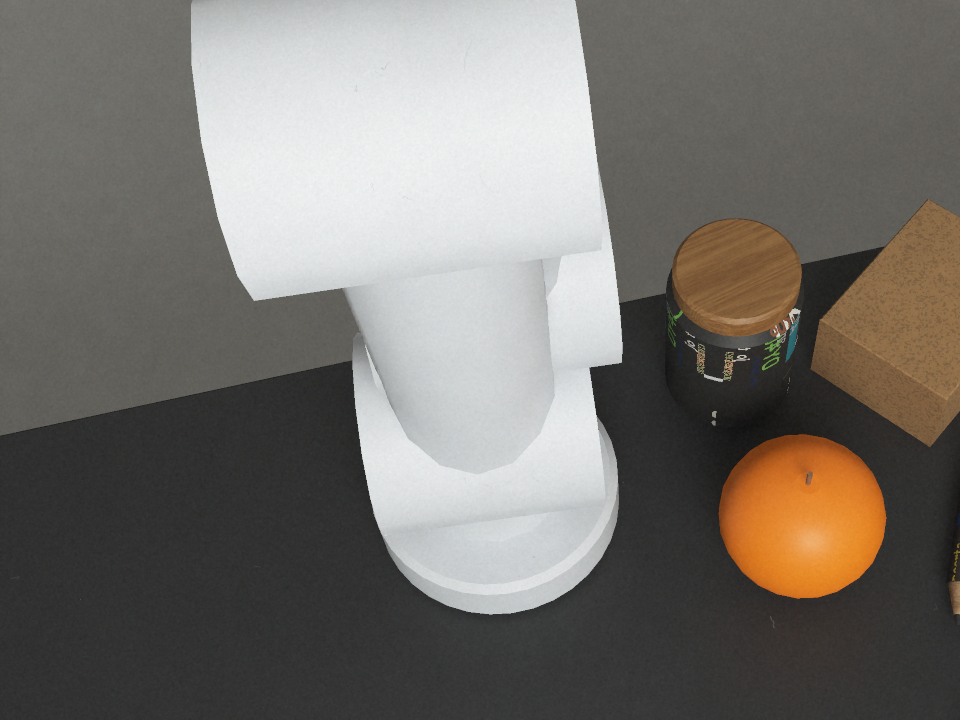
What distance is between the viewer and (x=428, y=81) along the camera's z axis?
0.398 meters

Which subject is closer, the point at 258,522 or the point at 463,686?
the point at 463,686

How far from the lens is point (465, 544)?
2.425 feet

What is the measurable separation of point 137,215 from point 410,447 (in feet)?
4.184

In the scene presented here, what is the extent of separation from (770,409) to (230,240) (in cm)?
44.1

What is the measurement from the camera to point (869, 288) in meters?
0.770

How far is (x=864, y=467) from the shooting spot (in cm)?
71.0

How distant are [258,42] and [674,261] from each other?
362 mm

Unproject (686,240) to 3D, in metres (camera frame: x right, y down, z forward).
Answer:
(0.103, -0.060, 0.731)

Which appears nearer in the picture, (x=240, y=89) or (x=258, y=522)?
(x=240, y=89)

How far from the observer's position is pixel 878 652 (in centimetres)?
72.5

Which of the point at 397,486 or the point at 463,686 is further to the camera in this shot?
the point at 463,686

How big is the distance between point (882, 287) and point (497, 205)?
413mm

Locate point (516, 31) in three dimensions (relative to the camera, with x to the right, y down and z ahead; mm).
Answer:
(10, -90, 398)

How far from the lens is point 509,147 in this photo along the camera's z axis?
1.320 feet

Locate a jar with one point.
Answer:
[732, 321]

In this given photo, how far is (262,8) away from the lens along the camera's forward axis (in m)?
0.409

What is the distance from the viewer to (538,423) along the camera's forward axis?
64.2 centimetres
